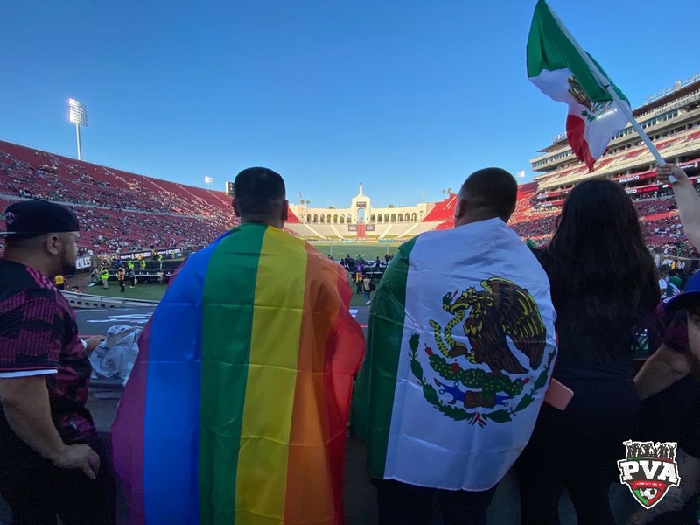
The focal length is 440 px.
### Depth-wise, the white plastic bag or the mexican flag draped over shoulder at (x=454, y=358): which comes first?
mexican flag draped over shoulder

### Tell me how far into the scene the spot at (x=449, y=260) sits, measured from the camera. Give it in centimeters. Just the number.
136

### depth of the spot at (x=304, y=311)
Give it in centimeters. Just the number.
135

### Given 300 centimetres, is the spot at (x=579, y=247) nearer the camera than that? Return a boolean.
true

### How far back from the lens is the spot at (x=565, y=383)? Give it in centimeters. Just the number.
139

